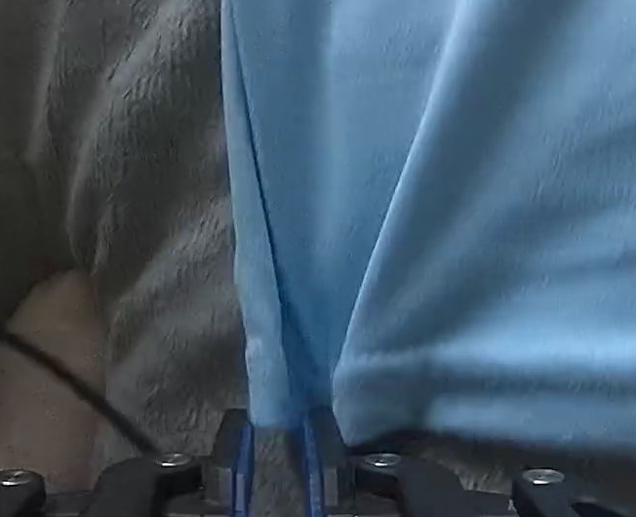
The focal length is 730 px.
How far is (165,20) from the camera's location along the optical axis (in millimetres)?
195

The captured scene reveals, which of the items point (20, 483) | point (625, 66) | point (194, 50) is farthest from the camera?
point (194, 50)

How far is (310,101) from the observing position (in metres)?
0.17

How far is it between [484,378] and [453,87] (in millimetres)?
60

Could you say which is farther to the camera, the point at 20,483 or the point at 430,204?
the point at 430,204

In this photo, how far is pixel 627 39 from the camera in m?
0.13

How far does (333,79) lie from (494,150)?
0.04 metres

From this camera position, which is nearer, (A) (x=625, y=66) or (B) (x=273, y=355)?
(A) (x=625, y=66)

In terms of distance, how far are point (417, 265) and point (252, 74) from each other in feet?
0.21

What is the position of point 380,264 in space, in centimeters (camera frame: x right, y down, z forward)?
(1.3, 0.1, 15.4)

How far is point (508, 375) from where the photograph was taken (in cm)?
14.3

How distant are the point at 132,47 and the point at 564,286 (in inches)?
5.39

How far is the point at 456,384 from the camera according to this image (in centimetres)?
14.4

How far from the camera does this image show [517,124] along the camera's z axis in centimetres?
14.3

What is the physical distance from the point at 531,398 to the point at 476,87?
6.4cm

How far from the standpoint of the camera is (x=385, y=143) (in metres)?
0.16

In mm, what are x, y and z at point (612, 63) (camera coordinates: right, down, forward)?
(58, -38, 132)

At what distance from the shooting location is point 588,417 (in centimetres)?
13.7

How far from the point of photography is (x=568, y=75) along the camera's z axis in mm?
138

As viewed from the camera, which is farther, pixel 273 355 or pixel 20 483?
pixel 273 355

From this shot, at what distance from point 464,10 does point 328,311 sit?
0.07 m

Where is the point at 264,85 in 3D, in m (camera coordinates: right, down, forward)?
(-0.013, -0.042, 0.173)

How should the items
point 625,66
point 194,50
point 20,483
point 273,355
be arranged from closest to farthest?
point 20,483 → point 625,66 → point 273,355 → point 194,50
